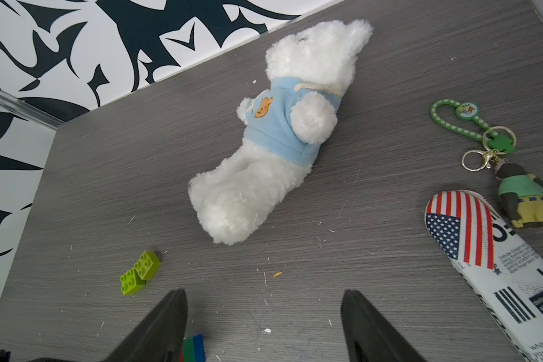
Fingertips: closer than 60 centimeters to the keychain @ (524, 192)? Yes or no? yes
Say how the jaws should travel, in their own frame, to arrive at the teddy bear @ (294, 63). Give it in centimetres. right 3.1 centimeters; up 7.2 centimeters; forward 25.6 centimeters
Is the blue shirt @ (270, 131) less than 9.3 centimeters from the gripper's fingertips? Yes or no? no
The flag-printed pouch @ (522, 273): left or right of the hand? right
Compute the distance along the gripper's forward axis from the finger tips to the flag-printed pouch @ (522, 273). Give it in centimetres. 7.9 centimeters
